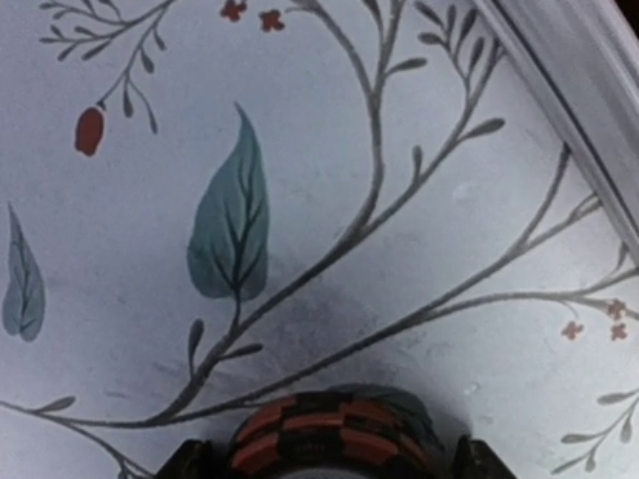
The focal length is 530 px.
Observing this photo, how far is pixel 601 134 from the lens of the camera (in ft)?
0.214

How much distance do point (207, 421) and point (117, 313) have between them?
2.7cm

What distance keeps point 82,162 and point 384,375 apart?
2.57 inches

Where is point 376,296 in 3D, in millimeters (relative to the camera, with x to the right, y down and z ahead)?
(10, 10, 89)

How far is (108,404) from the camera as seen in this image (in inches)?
3.80

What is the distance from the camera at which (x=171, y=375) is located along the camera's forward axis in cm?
9.4

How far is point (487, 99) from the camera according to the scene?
0.080 m

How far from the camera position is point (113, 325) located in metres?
0.092

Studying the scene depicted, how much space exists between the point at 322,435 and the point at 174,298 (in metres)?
0.035

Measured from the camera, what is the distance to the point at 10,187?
0.284 ft

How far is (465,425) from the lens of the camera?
0.095m

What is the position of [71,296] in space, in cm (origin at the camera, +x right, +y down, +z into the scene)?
(-4.7, 1.1, 9.1)

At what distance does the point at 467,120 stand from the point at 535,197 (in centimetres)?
1.8

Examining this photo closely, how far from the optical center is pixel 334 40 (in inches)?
3.09
